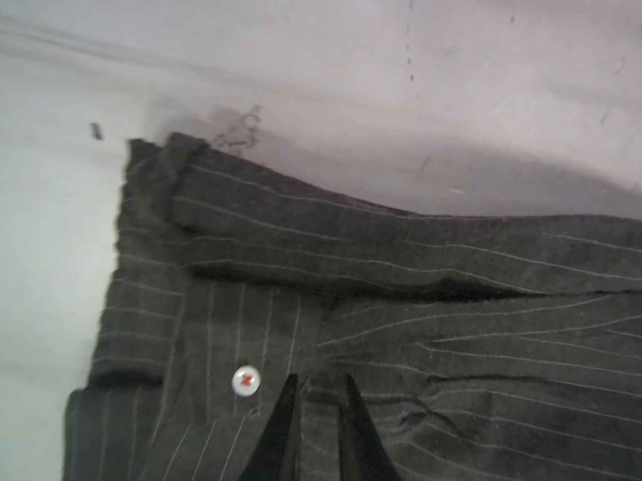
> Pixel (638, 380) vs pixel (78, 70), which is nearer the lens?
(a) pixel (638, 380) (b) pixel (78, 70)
b
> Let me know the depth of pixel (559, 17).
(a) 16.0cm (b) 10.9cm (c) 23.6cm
b
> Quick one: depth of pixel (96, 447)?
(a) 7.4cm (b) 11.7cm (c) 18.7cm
b
